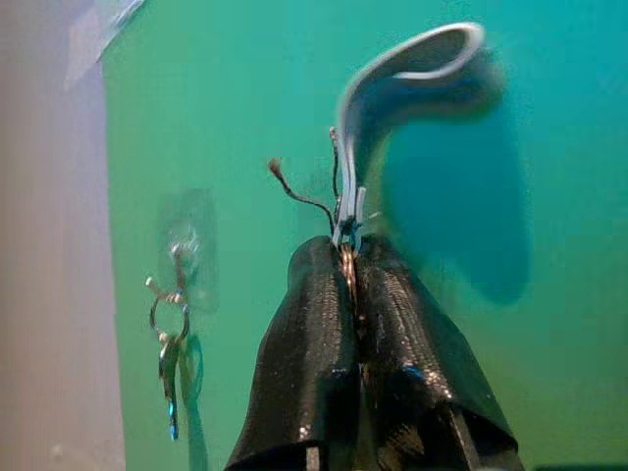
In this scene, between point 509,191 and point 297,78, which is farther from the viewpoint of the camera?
point 297,78

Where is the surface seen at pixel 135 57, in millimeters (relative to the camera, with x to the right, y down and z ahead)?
(-94, -92, 209)

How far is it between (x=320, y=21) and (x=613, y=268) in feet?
0.328

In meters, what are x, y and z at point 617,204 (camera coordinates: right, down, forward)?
(0.058, -0.005, 0.075)

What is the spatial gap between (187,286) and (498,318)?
0.445 feet

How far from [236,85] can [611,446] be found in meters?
0.150

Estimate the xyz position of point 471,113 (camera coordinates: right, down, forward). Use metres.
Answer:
(0.036, -0.027, 0.091)

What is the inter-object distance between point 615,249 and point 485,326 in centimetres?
3.0

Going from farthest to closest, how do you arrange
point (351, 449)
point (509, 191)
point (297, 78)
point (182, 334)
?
point (182, 334), point (297, 78), point (509, 191), point (351, 449)

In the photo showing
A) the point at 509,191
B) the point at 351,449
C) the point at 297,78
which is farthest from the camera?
the point at 297,78

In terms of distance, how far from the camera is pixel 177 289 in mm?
188

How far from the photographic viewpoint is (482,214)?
0.091 meters

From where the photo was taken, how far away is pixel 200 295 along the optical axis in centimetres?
17.5

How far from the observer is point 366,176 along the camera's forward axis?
0.361 feet

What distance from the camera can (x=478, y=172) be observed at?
9.1 cm

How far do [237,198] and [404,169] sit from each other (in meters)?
0.074

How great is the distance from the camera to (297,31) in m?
0.127

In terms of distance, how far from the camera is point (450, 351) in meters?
0.063

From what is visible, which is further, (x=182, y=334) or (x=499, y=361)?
(x=182, y=334)

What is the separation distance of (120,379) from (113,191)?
11.5 cm

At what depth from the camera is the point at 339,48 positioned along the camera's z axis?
0.374 ft

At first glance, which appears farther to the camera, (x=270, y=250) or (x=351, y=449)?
(x=270, y=250)

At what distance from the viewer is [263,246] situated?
144 millimetres
